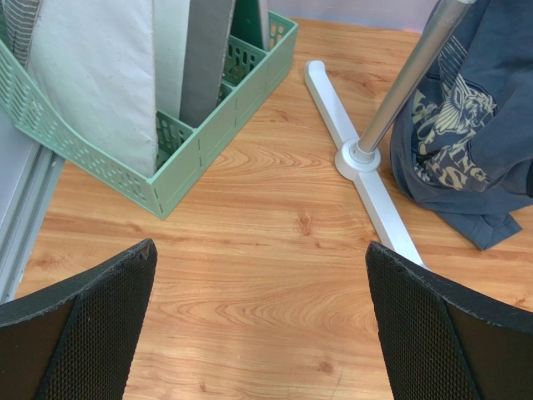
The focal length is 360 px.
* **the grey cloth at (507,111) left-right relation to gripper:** Right.
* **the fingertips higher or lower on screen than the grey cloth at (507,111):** Lower.
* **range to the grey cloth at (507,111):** 29.3 cm.
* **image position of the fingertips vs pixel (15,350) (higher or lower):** Higher.
